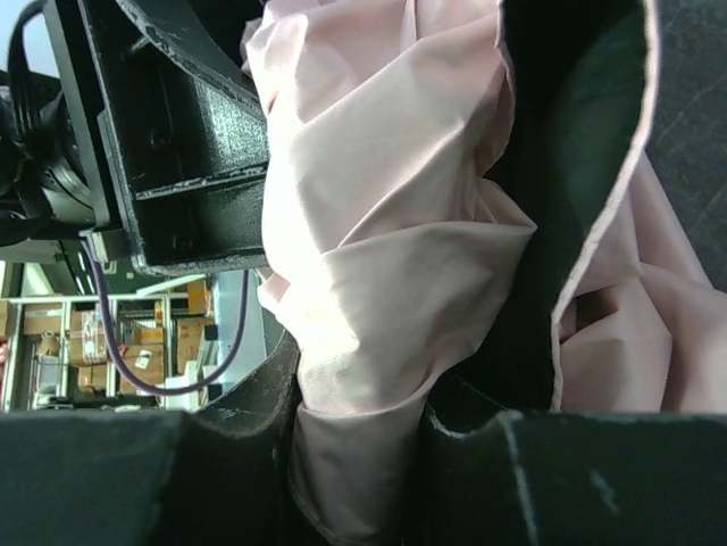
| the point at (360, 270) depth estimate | 8.4 centimeters |
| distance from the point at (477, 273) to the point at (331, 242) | 3.2 centimeters |
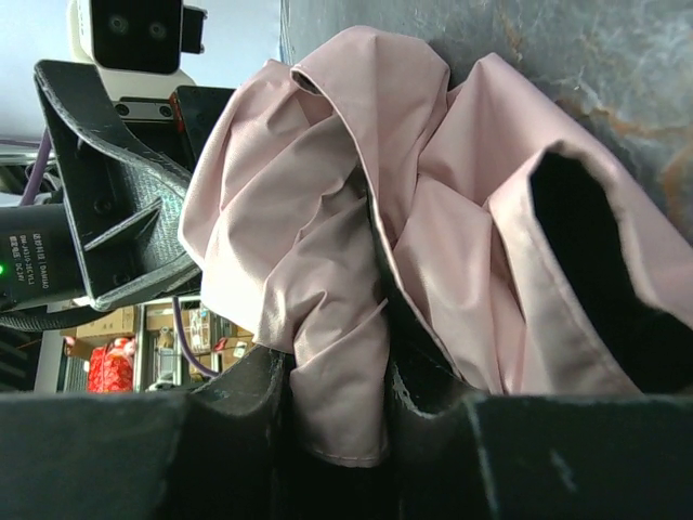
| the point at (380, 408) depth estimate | 8.9 centimeters |
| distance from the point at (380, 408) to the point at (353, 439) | 0.8 centimeters |
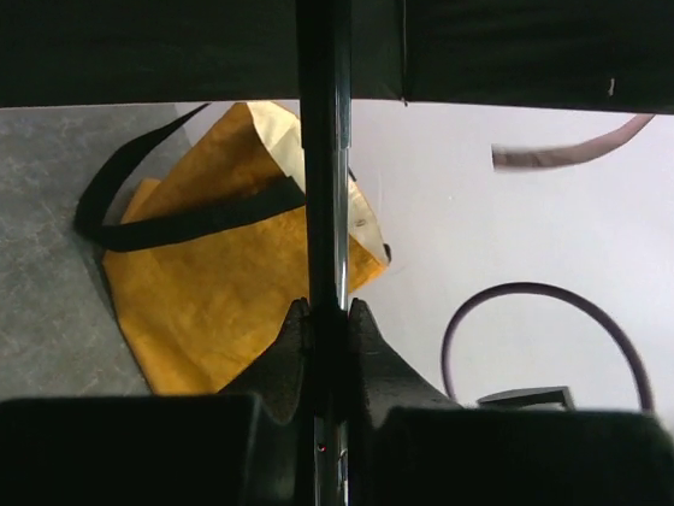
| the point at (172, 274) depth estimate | 50.2 centimeters |
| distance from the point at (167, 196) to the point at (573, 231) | 58.4 centimeters |
